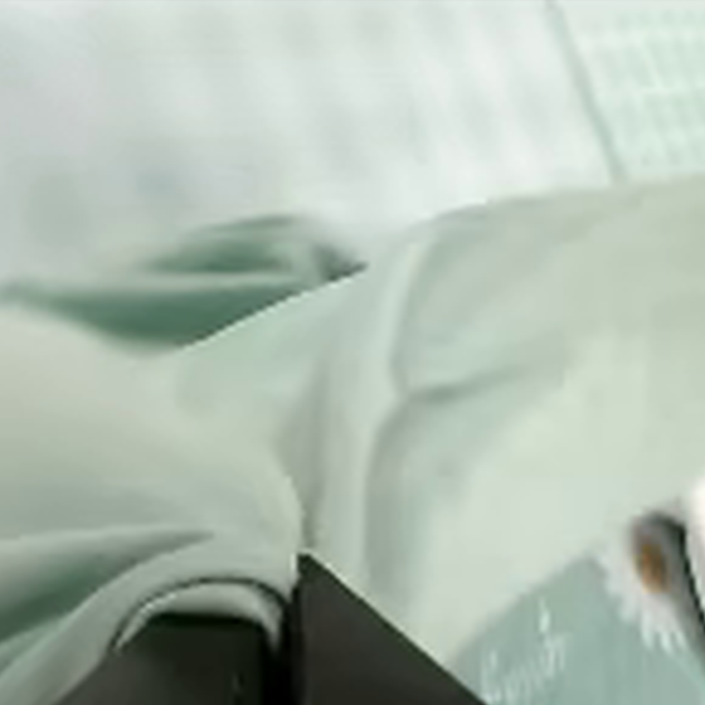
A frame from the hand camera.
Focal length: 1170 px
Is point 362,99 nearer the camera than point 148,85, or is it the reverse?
point 148,85
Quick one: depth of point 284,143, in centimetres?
73.5 cm
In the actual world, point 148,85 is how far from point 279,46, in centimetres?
11.8 cm
